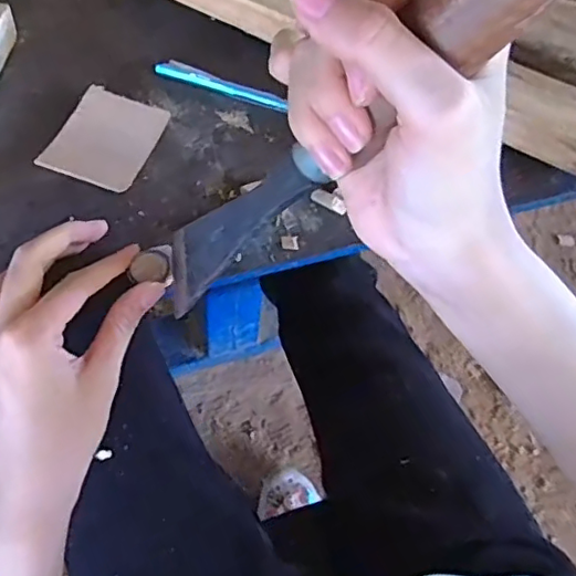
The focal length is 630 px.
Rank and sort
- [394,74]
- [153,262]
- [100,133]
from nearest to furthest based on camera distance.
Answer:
[394,74]
[153,262]
[100,133]

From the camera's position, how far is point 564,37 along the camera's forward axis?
435 mm

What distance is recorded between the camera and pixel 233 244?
0.302m

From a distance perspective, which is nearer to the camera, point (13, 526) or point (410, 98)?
point (410, 98)

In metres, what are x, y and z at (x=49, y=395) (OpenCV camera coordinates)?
(-0.114, 0.050, 0.300)

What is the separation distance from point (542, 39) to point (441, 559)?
40.9 cm

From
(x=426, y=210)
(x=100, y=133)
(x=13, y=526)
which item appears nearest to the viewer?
(x=426, y=210)

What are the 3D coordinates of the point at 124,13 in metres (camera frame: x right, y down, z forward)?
(-0.126, -0.212, 0.460)

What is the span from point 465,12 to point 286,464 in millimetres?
986

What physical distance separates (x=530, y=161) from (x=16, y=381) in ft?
1.109

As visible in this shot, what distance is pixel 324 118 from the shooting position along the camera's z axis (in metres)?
0.213

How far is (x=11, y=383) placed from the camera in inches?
11.58

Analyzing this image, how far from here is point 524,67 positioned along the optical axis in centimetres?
43.2

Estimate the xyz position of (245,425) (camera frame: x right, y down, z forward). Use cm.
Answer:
(-7.3, 22.4, 108.9)

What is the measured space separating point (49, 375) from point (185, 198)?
0.460 ft

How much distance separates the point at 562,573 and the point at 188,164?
41.1 cm

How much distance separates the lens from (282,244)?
1.250ft

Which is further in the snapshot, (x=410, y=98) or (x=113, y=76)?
(x=113, y=76)

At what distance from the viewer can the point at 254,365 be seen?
1120 millimetres

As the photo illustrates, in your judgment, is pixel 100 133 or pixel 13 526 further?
pixel 100 133

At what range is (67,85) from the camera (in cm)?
42.3

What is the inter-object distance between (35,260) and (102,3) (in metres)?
0.252

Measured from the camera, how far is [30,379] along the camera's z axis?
293 mm
